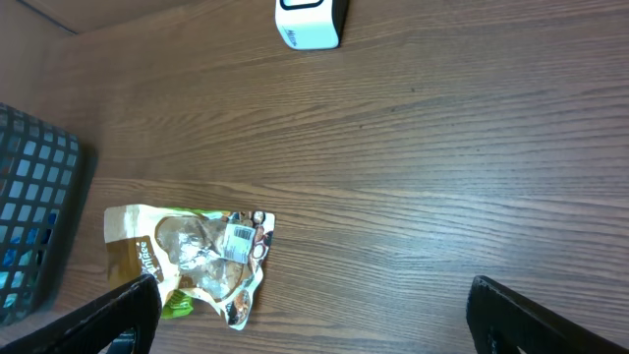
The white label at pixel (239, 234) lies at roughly 44.7 centimetres from the camera.
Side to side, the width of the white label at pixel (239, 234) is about 3.5 centimetres.
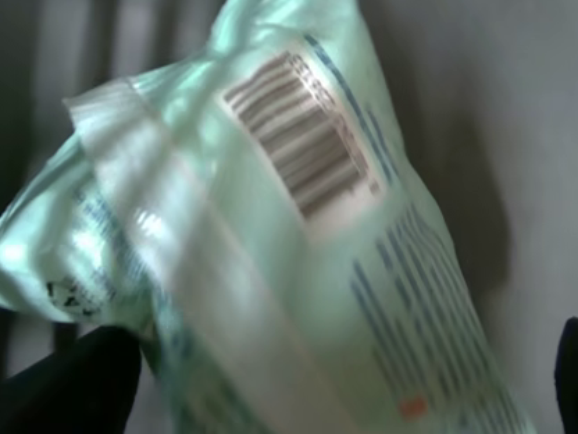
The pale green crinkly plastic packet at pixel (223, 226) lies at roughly 7.8 centimetres from the camera.
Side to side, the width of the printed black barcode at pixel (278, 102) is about 1.5 centimetres.
